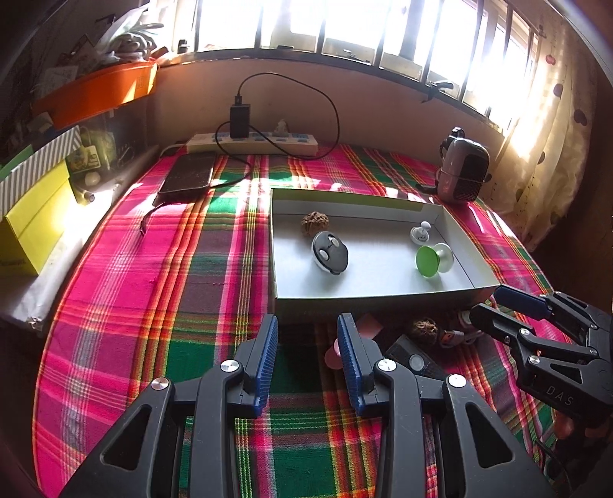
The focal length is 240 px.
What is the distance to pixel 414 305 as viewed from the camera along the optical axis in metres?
0.182

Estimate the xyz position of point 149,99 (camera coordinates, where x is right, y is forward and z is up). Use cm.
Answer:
(-34.9, 34.4, 35.7)

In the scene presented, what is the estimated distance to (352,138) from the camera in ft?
1.726

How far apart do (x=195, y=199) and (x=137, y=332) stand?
188 mm

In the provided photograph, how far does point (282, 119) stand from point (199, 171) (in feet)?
0.763

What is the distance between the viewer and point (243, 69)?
37.4cm

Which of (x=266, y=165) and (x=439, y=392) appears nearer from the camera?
(x=439, y=392)

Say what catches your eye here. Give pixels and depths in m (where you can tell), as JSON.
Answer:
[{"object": "shallow white box", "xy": [368, 297], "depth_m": 0.162}, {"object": "phone", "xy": [188, 176], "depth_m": 0.296}, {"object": "green-and-white spool", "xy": [433, 261], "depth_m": 0.219}, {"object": "walnut", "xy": [315, 223], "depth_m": 0.235}, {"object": "orange tray", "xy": [100, 92]}, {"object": "power strip", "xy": [253, 144], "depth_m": 0.394}]

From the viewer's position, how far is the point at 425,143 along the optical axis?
21.18 inches

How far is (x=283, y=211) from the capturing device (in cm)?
27.0

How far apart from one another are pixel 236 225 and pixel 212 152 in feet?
0.731

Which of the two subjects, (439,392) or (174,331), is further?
(174,331)

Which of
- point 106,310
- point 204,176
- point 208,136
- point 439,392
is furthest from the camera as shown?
point 208,136

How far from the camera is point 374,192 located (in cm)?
35.4

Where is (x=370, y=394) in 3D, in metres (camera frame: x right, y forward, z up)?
(0.021, 0.067, -0.044)

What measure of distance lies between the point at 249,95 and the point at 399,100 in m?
0.357

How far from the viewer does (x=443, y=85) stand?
410mm

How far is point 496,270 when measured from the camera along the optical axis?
0.268m
